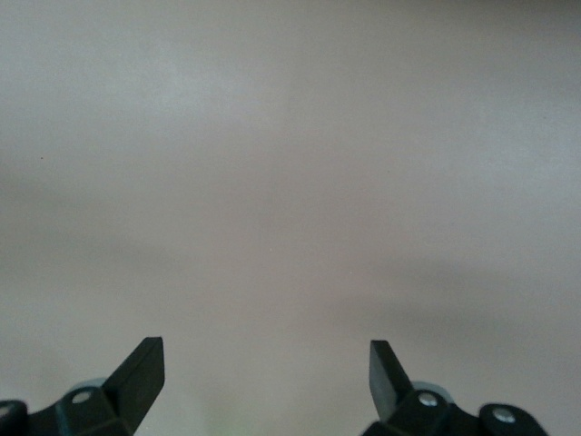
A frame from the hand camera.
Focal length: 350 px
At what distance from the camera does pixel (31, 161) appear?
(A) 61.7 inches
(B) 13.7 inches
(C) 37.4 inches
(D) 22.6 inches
D
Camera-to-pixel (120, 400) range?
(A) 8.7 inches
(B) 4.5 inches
B
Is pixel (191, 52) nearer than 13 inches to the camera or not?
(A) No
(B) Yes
A
